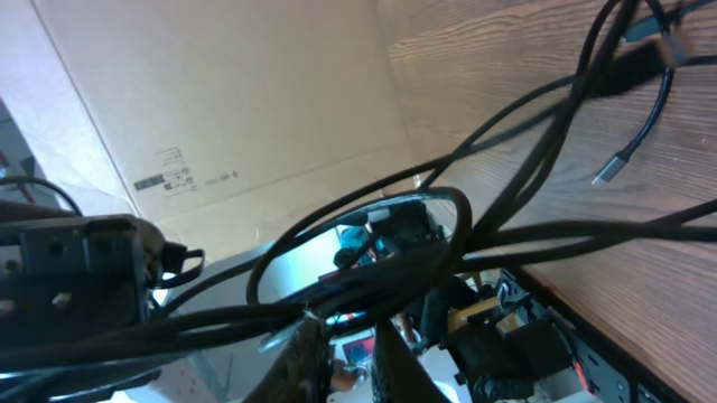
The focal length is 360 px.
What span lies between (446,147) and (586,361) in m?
0.40

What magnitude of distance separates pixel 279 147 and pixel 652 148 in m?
0.78

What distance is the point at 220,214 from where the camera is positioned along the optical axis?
991 millimetres

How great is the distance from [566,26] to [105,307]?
0.39m

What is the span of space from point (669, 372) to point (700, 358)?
45mm

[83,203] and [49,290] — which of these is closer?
[49,290]

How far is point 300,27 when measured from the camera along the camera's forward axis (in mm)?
819

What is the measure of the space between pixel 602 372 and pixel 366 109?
0.69 m

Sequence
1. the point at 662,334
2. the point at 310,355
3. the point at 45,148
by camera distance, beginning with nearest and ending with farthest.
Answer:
the point at 310,355 → the point at 662,334 → the point at 45,148

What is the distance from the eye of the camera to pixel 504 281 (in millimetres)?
562

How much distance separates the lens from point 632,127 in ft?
0.93

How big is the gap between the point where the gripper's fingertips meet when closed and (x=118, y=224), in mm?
164

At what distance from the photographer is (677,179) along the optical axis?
0.26m

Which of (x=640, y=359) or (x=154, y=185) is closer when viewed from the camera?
(x=640, y=359)

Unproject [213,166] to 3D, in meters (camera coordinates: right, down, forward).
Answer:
(-0.366, -0.086, 0.936)

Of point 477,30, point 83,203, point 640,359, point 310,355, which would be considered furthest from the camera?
point 83,203

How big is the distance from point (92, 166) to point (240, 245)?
0.42 m

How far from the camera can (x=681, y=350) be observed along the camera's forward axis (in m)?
0.31

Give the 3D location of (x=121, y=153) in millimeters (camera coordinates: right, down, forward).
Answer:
(-586, -115, 903)

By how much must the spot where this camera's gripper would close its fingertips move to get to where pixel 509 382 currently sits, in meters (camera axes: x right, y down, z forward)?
(0.173, 0.170, 0.311)

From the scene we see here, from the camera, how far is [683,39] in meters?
0.23

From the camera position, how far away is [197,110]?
874 mm

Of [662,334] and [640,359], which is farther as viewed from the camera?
[640,359]

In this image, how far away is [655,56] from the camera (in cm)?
24.7

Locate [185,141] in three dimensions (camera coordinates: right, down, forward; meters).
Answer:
(-0.424, -0.145, 0.904)

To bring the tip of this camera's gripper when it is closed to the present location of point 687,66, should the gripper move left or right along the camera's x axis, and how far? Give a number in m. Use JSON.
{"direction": "right", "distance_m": 0.213}

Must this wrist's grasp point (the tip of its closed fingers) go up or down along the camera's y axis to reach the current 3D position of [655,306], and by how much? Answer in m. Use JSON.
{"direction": "down", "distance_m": 0.059}
